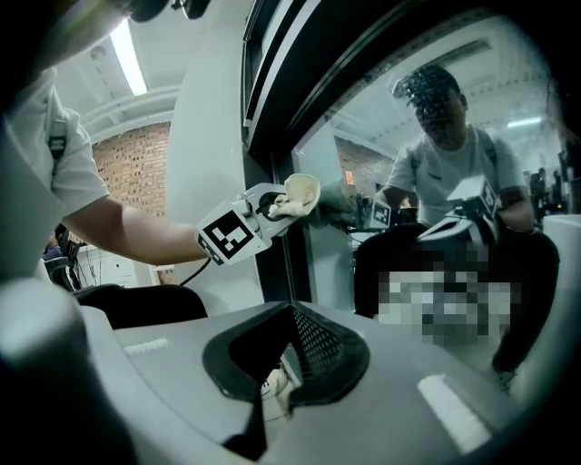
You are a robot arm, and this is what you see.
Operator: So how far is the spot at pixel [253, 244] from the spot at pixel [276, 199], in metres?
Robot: 0.096
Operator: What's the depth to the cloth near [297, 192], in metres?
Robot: 0.230
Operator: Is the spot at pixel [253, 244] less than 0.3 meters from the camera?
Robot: yes
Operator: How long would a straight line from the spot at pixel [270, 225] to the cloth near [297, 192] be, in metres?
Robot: 0.073
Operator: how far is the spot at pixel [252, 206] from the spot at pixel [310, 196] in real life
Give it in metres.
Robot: 0.100
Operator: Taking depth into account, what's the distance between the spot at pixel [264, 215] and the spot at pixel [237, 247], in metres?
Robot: 0.081
